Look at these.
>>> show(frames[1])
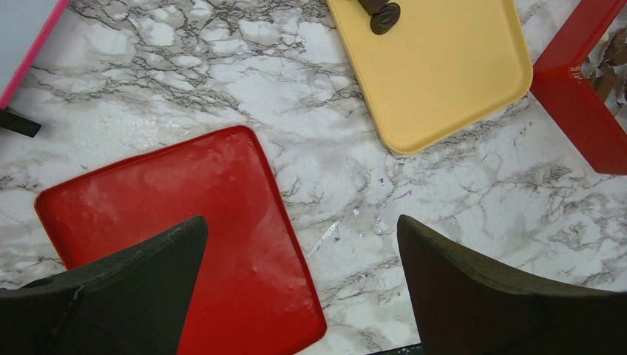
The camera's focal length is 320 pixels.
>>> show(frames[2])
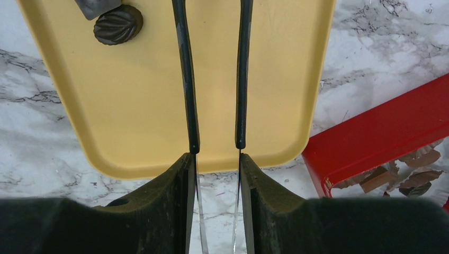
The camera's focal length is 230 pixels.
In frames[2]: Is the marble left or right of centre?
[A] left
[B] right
B
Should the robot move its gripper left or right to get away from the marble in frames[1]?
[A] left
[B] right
B
